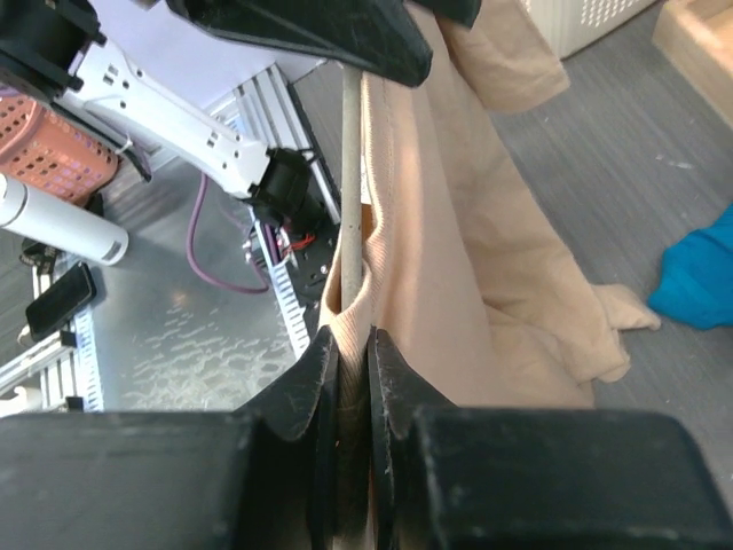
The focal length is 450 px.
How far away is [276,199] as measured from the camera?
51.9cm

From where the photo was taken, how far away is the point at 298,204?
21.41 inches

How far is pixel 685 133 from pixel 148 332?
30.40 inches

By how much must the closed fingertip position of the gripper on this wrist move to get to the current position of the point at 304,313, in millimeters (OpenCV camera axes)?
(-75, 27, 465)

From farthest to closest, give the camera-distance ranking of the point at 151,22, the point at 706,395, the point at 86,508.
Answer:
the point at 151,22
the point at 706,395
the point at 86,508

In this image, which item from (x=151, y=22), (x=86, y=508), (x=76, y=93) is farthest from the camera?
(x=151, y=22)

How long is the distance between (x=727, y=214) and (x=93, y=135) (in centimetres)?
87.9

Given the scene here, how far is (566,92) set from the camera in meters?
0.573

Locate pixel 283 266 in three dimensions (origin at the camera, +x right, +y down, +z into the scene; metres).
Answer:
(-0.111, -0.020, 0.648)

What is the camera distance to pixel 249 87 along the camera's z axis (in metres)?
0.779

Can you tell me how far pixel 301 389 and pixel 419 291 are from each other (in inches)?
3.12

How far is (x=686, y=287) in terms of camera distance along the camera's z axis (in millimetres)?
427

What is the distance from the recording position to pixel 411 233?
157 millimetres

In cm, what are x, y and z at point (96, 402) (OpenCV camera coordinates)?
(-41.5, 19.3, 70.2)

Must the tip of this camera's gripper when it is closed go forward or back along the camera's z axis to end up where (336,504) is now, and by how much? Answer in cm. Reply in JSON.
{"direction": "back", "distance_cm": 4.8}

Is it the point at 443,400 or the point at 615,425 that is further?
the point at 443,400

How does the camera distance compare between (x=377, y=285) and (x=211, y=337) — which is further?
(x=211, y=337)

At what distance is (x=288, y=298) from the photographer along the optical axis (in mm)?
630

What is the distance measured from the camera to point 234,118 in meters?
0.772

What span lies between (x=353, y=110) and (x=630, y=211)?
0.477 meters

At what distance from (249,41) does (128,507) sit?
0.150 m

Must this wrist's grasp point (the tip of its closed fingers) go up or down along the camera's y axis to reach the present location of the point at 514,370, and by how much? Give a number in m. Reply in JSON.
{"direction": "down", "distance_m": 0.064}

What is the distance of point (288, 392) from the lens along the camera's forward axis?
0.290ft

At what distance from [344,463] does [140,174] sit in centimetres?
82.8

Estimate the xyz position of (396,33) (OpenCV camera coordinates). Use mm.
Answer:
(10, -68, 124)

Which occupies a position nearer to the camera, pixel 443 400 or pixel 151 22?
pixel 443 400

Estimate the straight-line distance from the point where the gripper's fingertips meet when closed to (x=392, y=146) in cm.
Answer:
6.6
